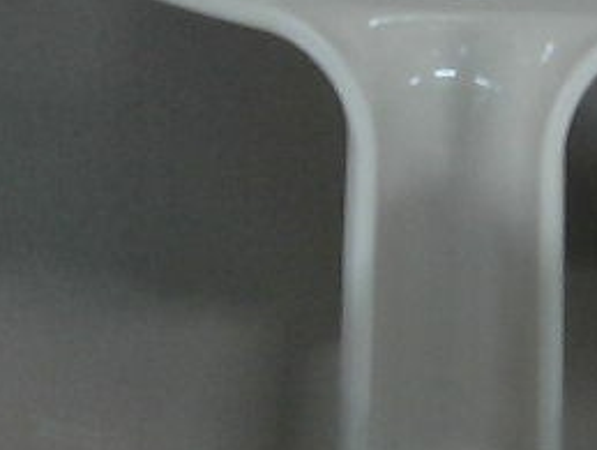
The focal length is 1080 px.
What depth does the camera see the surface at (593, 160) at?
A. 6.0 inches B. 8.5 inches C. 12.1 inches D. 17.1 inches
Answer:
B
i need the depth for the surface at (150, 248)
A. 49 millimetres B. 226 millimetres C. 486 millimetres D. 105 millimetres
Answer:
B
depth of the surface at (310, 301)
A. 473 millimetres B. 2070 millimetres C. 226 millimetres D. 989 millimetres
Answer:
C
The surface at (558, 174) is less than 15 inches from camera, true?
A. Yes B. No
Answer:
A
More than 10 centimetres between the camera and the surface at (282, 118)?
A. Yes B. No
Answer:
A
